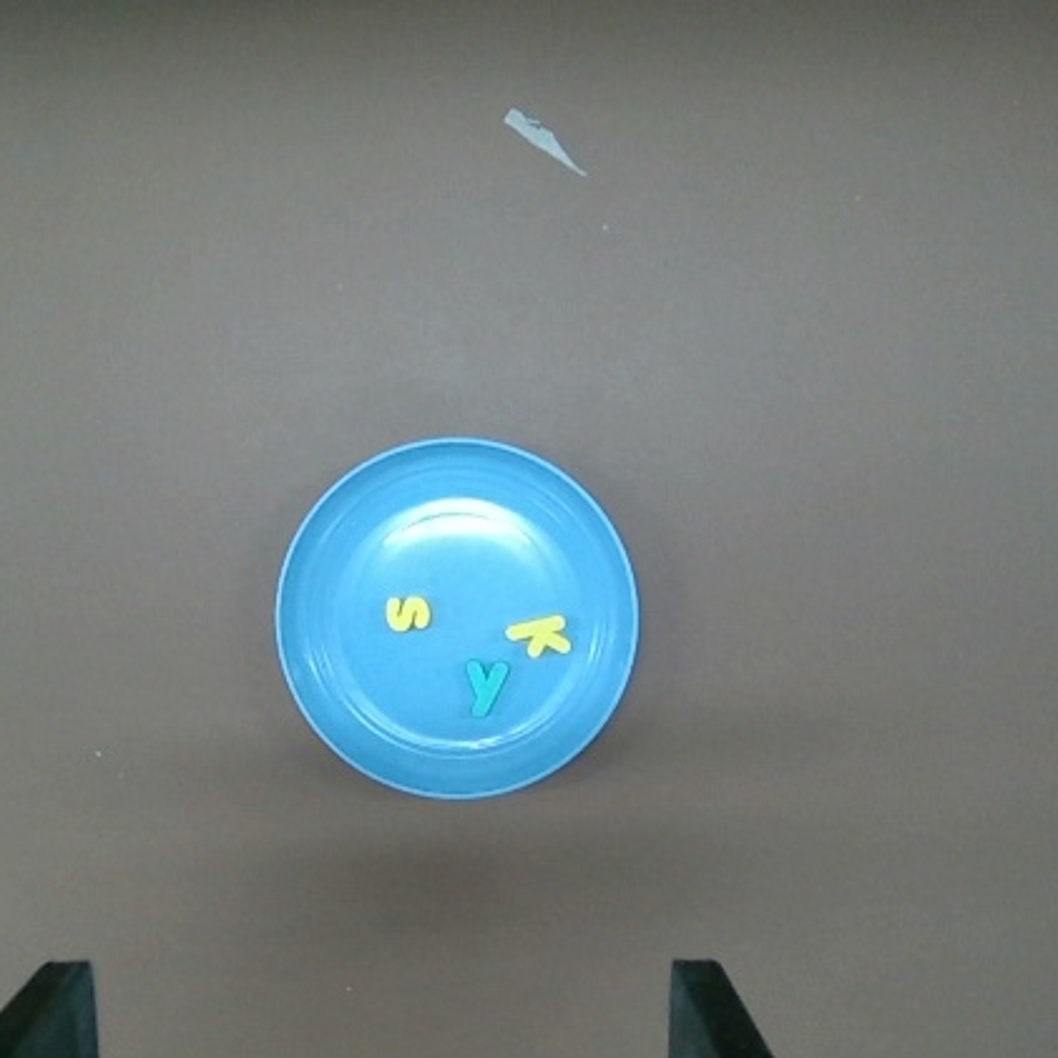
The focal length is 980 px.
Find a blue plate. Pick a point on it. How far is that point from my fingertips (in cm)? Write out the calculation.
Where the fingertips would meet: at (386, 982), depth ≈ 16.4 cm
Blue plate: at (458, 614), depth ≈ 54.9 cm
Forward = object depth - fingertip depth = 54.9 - 16.4 = 38.5 cm
Right of the fingertips ≈ 1.6 cm
Down from the fingertips ≈ -6.2 cm
Distance = √(forward² + right² + down²) = √(38.5² + 1.6² + (-6.2)²) = 39.0 cm
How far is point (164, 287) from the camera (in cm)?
54.6
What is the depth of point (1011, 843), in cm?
55.3
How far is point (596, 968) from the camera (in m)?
0.568
